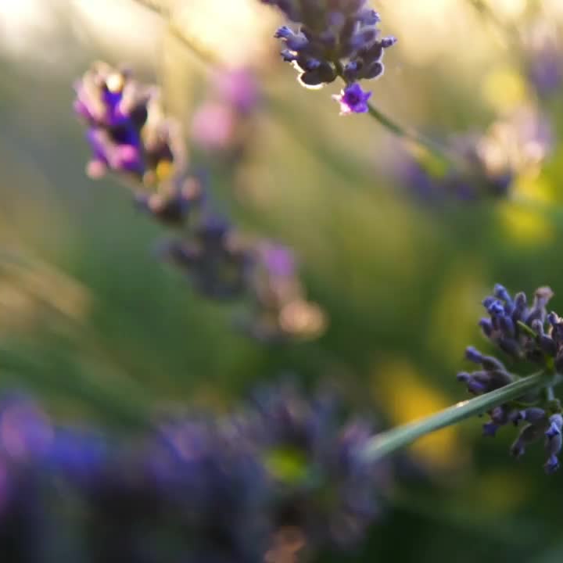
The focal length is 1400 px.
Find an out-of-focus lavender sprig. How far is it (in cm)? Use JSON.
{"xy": [189, 202], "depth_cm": 26.1}
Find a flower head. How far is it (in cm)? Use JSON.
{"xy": [539, 349], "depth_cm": 19.6}
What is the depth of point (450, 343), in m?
0.368
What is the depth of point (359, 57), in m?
0.200
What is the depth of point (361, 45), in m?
0.199
